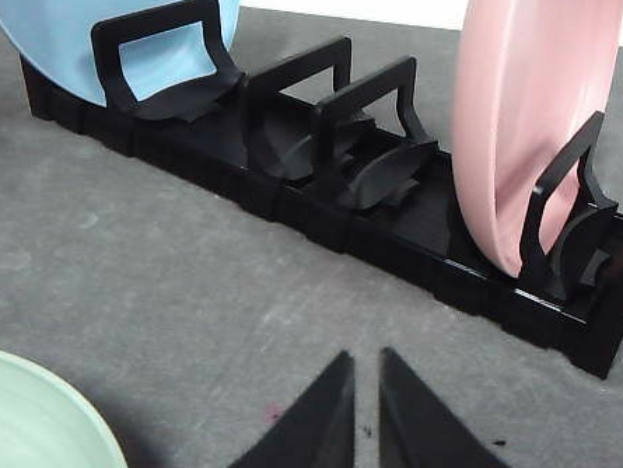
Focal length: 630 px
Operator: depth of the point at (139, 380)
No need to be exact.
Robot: 267 millimetres
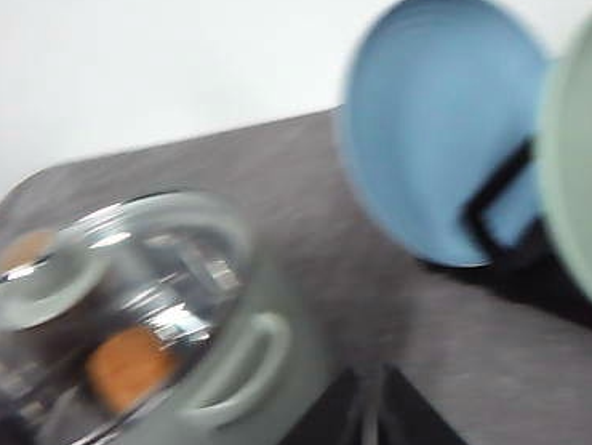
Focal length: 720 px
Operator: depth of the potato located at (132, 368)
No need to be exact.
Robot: 475 millimetres
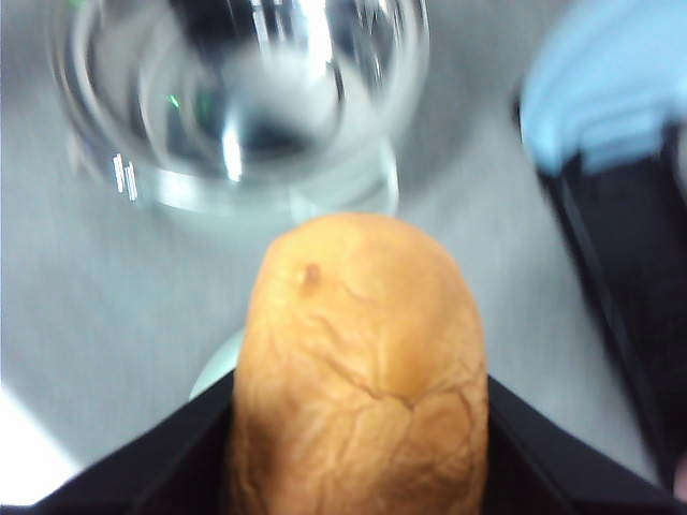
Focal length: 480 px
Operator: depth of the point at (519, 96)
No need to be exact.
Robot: 442 millimetres
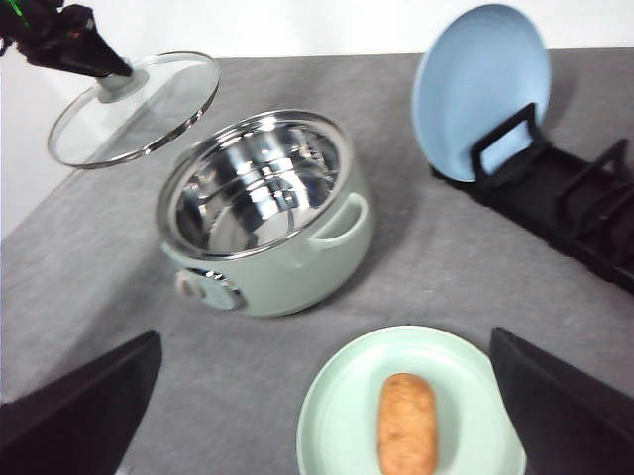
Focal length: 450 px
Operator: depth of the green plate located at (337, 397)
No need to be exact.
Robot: 450 millimetres
